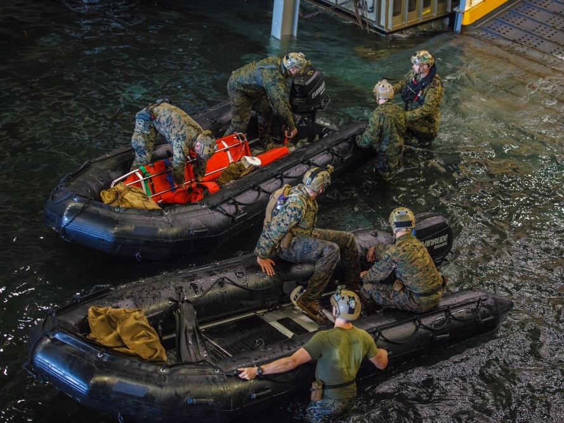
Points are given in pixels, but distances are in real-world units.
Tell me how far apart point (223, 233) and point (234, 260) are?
2.24 feet

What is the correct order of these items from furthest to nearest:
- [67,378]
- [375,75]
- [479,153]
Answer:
[375,75]
[479,153]
[67,378]

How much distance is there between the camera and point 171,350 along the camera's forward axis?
5.19 metres

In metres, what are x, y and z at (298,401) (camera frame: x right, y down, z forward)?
(0.13, 1.45, 5.05)

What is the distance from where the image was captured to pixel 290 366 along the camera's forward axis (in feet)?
15.4

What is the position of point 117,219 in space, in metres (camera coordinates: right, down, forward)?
(-1.48, 0.07, 5.98)

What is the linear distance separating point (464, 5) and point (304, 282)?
25.6 ft

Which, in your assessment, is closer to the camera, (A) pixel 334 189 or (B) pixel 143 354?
(B) pixel 143 354

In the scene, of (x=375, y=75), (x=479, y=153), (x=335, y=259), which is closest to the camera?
(x=335, y=259)

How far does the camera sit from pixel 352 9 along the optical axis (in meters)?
12.1

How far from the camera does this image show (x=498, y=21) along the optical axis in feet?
38.7

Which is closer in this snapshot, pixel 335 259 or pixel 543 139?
pixel 335 259

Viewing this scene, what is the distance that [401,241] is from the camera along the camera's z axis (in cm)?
532

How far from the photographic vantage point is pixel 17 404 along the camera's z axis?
4.92 metres

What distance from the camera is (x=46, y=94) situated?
9055mm

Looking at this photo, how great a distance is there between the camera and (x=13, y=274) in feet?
20.0

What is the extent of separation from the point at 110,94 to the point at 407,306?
560cm

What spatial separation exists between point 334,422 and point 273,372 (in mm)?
645

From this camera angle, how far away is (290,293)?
18.7ft

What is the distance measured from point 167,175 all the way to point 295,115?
1.89 m

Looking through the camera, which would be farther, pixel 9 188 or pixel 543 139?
pixel 543 139

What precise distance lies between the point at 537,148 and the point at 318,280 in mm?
4609

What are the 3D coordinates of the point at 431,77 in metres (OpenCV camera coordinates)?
(1.79, -1.61, 7.90)
